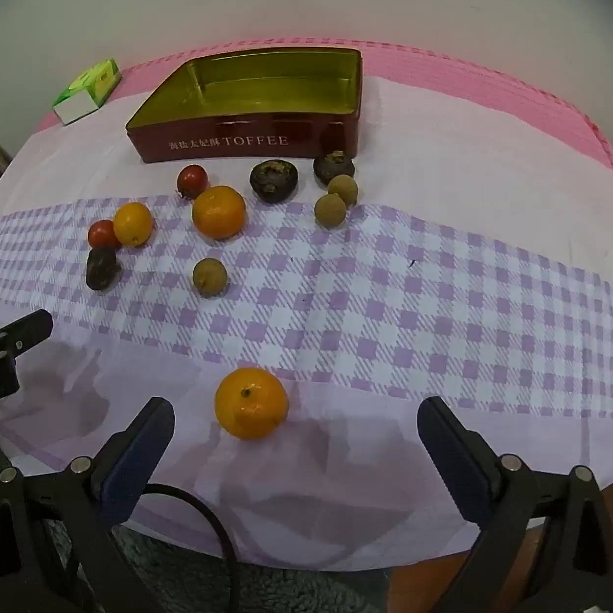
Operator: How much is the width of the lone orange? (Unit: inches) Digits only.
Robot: 1.5
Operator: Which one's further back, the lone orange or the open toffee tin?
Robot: open toffee tin
